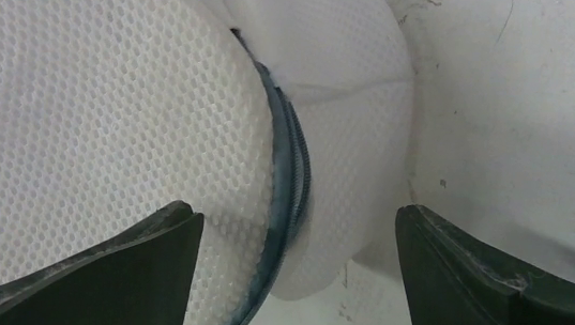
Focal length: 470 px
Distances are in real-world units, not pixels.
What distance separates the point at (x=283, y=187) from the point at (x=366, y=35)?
Somewhere around 3.2 inches.

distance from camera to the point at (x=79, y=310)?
I'd estimate 2.9 inches.

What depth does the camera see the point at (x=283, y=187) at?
Somewhere near 5.8 inches.

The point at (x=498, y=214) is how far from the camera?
The depth is 6.5 inches.

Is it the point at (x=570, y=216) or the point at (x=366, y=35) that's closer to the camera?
It looks like the point at (x=570, y=216) is nearer.

